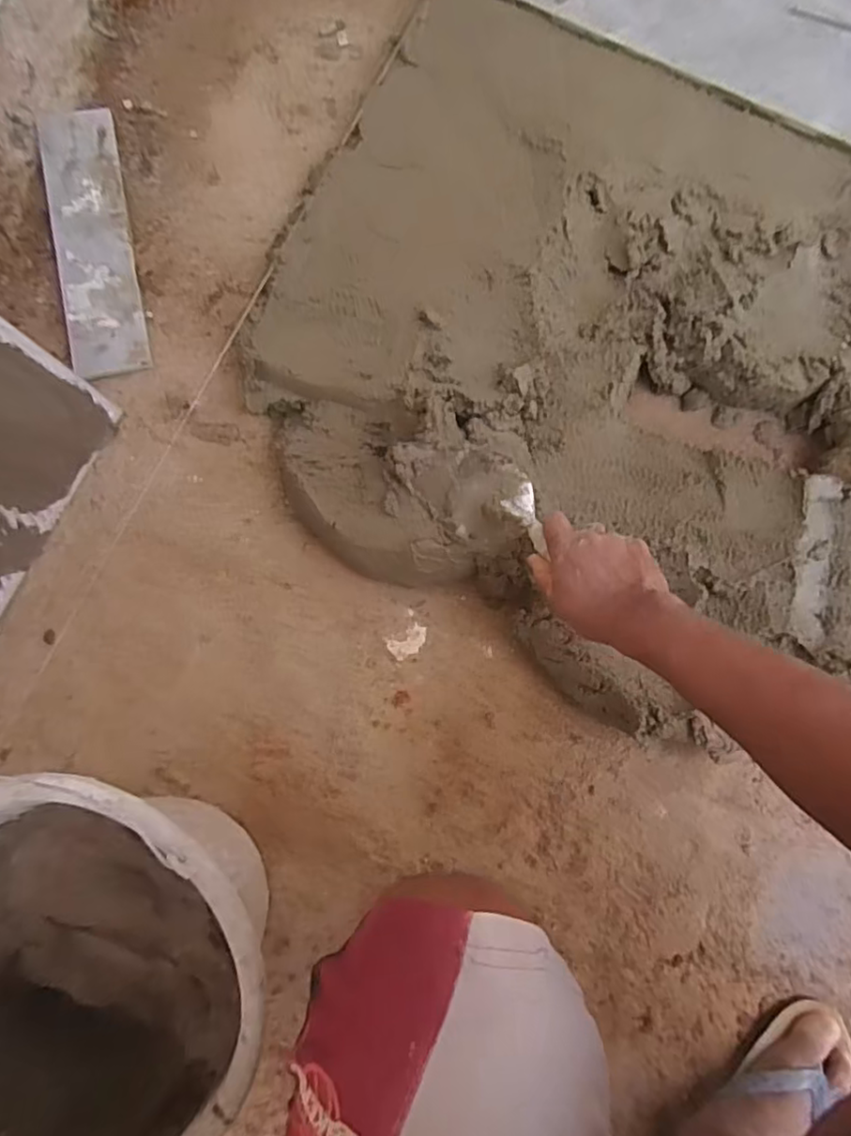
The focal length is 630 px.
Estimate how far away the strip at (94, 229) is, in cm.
68.6
